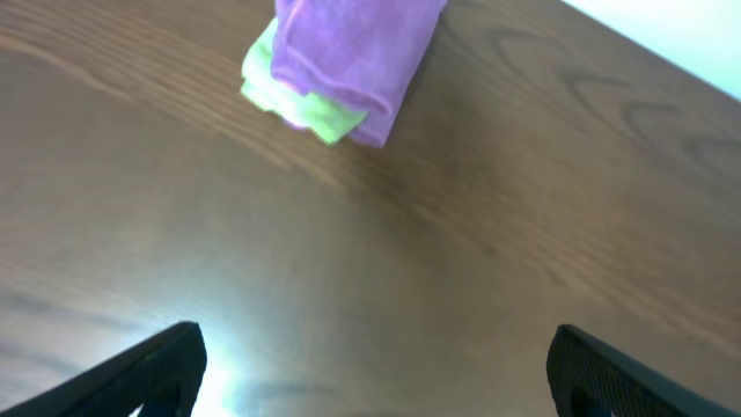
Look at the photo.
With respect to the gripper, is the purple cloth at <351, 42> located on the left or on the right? left
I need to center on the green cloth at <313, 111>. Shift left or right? left
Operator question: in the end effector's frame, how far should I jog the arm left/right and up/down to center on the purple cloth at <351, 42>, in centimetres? left: 1.8, up: 6.0
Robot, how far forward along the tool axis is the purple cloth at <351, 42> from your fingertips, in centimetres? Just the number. 27.1
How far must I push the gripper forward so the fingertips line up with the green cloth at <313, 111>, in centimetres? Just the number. 27.1
